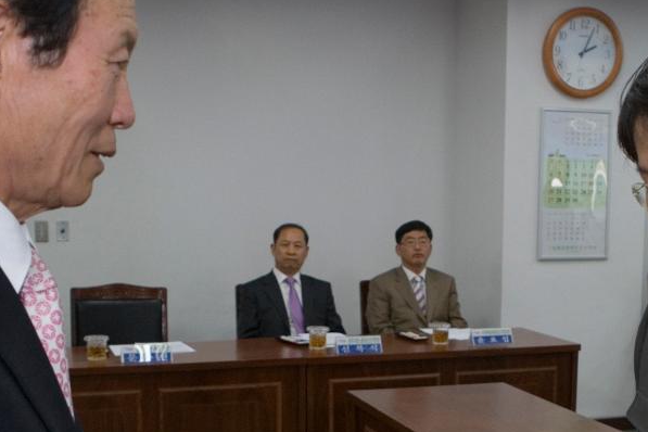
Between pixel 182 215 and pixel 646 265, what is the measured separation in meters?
3.67

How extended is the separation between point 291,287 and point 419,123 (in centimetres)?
193

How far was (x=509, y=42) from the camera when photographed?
6.10 m

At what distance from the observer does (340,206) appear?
6539 millimetres

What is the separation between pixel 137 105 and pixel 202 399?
245 centimetres

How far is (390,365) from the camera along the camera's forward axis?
446 centimetres

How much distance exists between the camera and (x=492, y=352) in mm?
4626

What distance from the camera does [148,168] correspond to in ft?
20.1

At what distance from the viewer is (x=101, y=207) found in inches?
238

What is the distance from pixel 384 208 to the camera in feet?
21.8

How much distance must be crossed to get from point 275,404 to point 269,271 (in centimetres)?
172

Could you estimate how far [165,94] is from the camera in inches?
243

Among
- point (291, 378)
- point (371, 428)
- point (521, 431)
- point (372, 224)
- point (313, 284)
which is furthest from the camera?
point (372, 224)

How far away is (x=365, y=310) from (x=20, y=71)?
4.97 m

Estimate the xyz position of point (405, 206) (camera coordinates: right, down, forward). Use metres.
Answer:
(0.61, -0.06, 6.69)

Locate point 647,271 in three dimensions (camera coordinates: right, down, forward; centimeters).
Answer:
(257, 45, 705)

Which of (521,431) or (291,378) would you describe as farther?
(291,378)

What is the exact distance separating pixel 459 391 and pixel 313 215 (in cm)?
314

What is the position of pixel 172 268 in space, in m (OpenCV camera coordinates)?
(-1.04, 0.37, 6.20)

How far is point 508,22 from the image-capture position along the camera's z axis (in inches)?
239

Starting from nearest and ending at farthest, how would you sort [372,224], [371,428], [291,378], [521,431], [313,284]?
[521,431]
[371,428]
[291,378]
[313,284]
[372,224]

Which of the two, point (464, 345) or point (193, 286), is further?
point (193, 286)

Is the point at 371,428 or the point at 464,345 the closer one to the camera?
the point at 371,428
